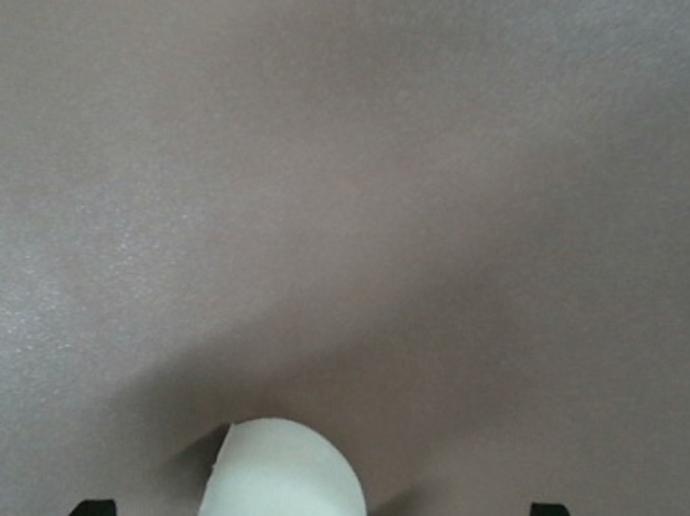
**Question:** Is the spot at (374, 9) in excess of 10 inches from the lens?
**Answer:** No

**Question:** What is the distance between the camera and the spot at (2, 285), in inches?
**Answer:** 6.5 inches

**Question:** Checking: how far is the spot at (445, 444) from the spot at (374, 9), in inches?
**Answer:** 4.2 inches

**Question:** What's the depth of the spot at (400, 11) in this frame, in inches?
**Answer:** 6.4 inches

